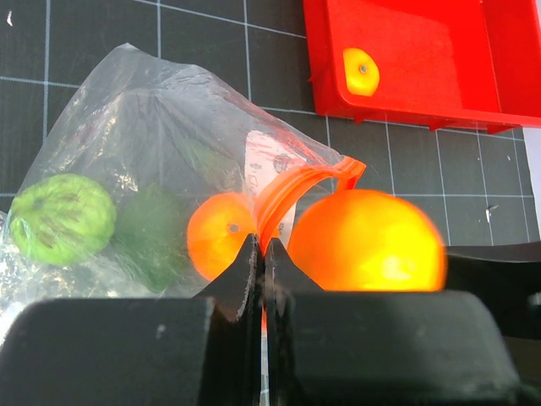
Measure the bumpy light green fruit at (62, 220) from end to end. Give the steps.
Physical span ~ 7.8 cm
Edge pixels: (42, 181), (82, 260)
Span in the image = sqrt((82 - 42)**2 + (260 - 181)**2) = 89 px
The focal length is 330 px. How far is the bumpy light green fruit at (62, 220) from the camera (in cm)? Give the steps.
Distance = focal length * physical span / span in the image = 330 * 7.8 / 89 = 28.9 cm
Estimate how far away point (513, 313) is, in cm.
18.1
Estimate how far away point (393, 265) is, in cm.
13.8
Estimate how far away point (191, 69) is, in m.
0.369
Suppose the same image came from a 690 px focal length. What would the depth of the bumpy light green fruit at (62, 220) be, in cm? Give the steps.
Distance = focal length * physical span / span in the image = 690 * 7.8 / 89 = 60.5 cm
